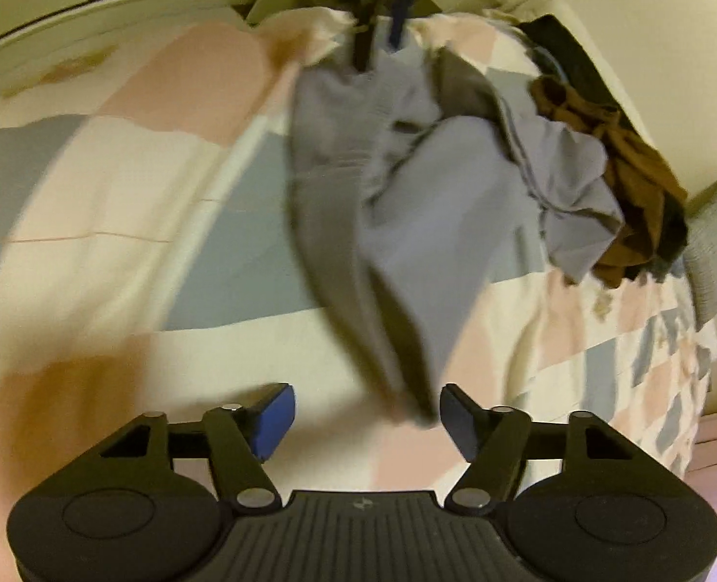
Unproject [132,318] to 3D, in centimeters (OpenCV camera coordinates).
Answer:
(-9.1, 1.0, 12.5)

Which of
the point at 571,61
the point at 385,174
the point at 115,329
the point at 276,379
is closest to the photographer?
the point at 115,329

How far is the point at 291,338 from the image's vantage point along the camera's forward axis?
0.166 m

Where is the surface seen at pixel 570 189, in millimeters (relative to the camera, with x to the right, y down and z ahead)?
(299, -146, 436)

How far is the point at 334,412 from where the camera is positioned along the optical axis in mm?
167

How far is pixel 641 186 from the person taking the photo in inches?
17.90

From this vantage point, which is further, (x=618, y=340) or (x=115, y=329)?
(x=618, y=340)

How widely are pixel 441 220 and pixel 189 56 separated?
219 millimetres

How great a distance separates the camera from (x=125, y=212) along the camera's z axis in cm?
13.2

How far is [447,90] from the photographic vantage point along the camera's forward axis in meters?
0.351

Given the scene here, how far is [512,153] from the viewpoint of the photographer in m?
0.372

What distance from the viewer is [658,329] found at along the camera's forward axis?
1.994 ft

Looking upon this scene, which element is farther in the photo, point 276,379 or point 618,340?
point 618,340

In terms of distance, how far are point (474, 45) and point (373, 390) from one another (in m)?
0.572

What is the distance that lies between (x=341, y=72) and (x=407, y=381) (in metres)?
0.227

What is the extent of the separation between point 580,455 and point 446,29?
62.1cm

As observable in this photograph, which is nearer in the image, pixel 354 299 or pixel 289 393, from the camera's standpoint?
pixel 289 393

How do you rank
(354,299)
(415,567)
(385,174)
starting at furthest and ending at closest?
1. (385,174)
2. (354,299)
3. (415,567)

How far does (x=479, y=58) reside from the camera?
46.8 centimetres

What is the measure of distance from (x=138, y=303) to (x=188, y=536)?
4.39 inches

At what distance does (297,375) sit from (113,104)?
0.550 ft

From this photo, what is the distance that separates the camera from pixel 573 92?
1.598ft

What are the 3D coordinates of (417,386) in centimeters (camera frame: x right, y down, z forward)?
(3.3, 5.3, 19.6)
